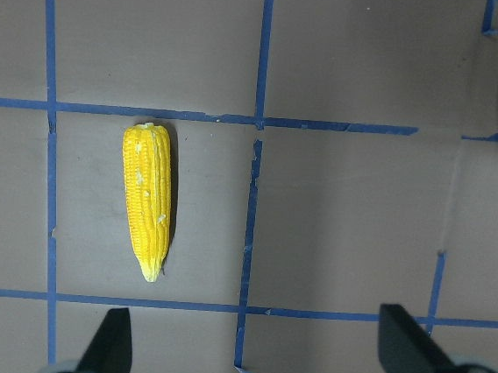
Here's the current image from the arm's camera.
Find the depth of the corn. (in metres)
0.425
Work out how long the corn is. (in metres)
0.182
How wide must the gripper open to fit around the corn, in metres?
0.046
